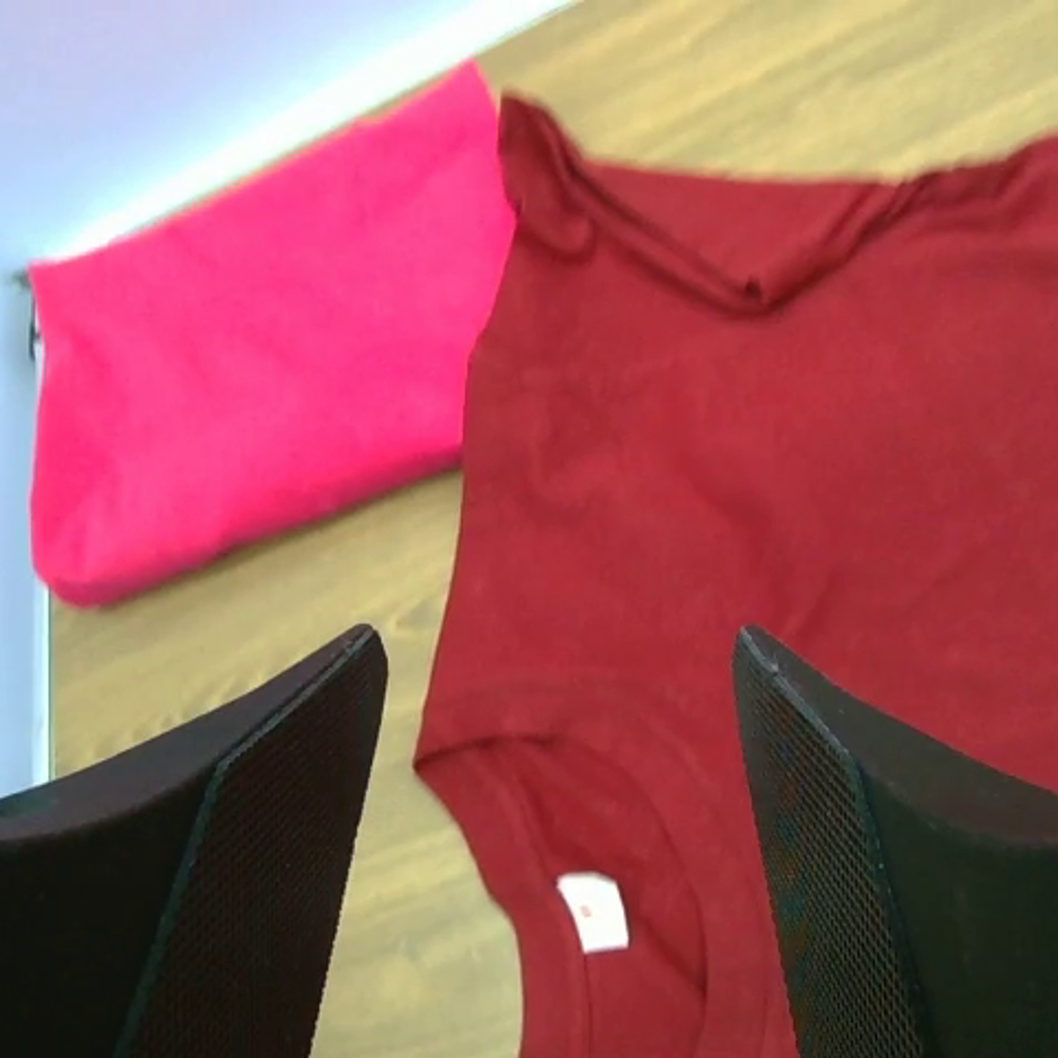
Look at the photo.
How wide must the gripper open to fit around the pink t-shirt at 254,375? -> 26.1 cm
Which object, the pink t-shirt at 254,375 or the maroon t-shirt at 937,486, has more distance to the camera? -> the pink t-shirt
